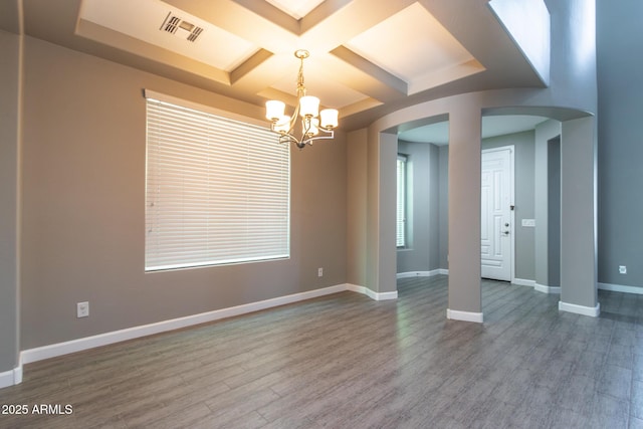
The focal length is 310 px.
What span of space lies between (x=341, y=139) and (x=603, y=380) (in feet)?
13.2

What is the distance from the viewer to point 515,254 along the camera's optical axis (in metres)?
5.47

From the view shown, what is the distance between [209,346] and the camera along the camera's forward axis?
2.81m

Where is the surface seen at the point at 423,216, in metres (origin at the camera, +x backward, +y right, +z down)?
(-6.25, 2.09, 0.04)

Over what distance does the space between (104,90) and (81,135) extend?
0.47 meters

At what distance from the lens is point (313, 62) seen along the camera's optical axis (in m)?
2.95

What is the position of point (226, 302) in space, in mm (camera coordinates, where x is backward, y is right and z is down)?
(-3623, -1127, 1050)

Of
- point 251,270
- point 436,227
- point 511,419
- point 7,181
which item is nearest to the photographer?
point 511,419

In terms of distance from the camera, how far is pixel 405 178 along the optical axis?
20.6 ft

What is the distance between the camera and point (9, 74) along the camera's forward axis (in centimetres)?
215

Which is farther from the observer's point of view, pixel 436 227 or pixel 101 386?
pixel 436 227

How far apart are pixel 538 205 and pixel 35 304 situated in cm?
646

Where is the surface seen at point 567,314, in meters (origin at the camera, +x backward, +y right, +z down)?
(-3.70, 2.98, 1.22)

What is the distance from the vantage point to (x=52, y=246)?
256cm

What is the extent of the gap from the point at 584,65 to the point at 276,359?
15.6ft

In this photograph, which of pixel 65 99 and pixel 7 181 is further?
pixel 65 99

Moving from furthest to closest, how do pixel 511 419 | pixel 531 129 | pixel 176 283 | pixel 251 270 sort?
pixel 531 129
pixel 251 270
pixel 176 283
pixel 511 419

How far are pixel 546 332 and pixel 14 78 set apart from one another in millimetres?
5126

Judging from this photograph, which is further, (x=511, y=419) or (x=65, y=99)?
(x=65, y=99)

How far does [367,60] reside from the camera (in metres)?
3.07

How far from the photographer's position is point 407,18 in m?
2.44

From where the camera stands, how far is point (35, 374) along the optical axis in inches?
90.2

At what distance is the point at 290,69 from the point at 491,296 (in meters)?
4.23
